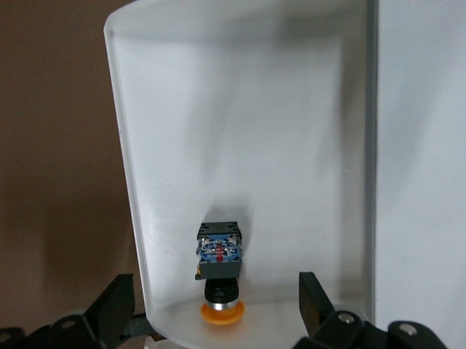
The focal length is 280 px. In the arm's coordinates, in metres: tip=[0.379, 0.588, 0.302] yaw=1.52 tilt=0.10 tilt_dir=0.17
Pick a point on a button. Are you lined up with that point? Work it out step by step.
Button: pixel (218, 265)
Going straight down, the gripper lands at: (218, 235)
Offset right in the picture ~ 0.000 m
Offset up in the picture ~ -0.022 m
Picture right, in the arm's axes = (cos(yaw), sin(yaw)) = (cos(1.52), sin(1.52)) = (0.051, 0.999)
Picture up, in the arm's axes = (-sin(yaw), cos(yaw)) = (-0.999, 0.051)
Move = offset right * picture right + offset up * picture up = 0.000 * (0.051, 0.999) + (-0.022) * (-0.999, 0.051) = (0.022, -0.001) m
Goal = tip + move = (0.379, 0.588) + (0.022, -0.001) = (0.401, 0.587) m
Length of the move = sqrt(0.022**2 + (-0.001)**2) = 0.022 m
Lined up (within 0.02 m)? 0.022 >= 0.02, so no
